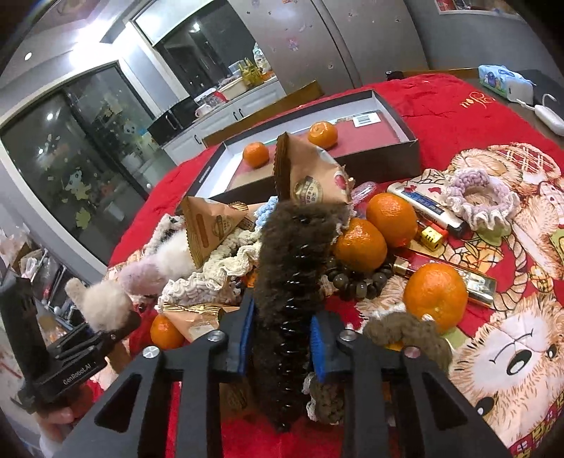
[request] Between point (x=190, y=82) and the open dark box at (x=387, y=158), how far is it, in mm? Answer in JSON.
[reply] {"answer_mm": 2386}
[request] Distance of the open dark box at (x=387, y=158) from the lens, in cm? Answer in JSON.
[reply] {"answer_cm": 17.1}
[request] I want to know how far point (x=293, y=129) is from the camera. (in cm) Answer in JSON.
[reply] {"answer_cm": 36.1}
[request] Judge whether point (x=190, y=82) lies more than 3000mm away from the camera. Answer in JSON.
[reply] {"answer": false}
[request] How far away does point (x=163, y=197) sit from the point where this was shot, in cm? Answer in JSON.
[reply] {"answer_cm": 50.6}
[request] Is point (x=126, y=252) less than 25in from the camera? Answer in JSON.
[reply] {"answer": true}
